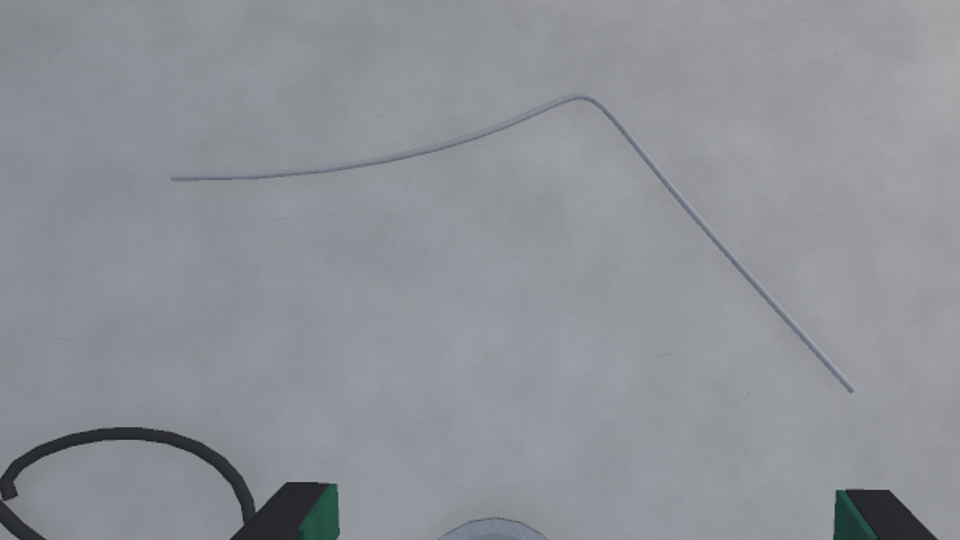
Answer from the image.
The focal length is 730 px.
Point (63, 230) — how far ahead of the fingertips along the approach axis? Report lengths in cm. around 28.2 centimetres
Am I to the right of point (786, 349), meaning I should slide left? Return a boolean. false
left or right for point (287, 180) left
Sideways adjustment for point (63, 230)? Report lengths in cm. left: 31.7 centimetres
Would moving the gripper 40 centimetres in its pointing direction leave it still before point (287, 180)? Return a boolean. false
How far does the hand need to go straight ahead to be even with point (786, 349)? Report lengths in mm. around 290 millimetres
